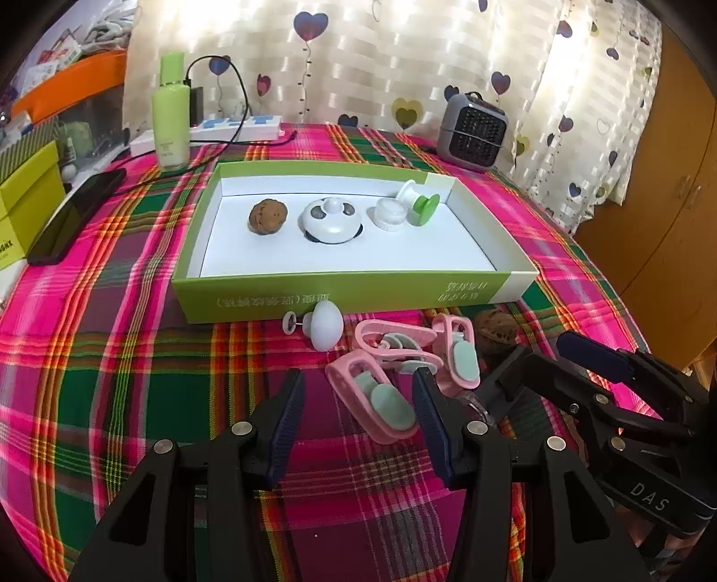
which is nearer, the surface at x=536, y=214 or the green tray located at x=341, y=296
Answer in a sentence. The surface at x=536, y=214 and the green tray located at x=341, y=296 differ in depth, and the closer of them is the green tray located at x=341, y=296.
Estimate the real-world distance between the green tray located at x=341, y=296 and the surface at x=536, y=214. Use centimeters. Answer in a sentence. The distance separating the green tray located at x=341, y=296 and the surface at x=536, y=214 is roughly 40.3 centimetres.
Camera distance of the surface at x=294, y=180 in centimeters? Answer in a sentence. The estimated depth of the surface at x=294, y=180 from the camera is 22.8 centimetres.
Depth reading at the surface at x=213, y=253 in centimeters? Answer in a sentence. By my estimate, the surface at x=213, y=253 is 17.2 centimetres from the camera.
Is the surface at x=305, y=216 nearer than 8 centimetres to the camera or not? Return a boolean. False
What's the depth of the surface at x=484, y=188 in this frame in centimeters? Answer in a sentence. Seen from the camera, the surface at x=484, y=188 lies at a depth of 37.1 centimetres.
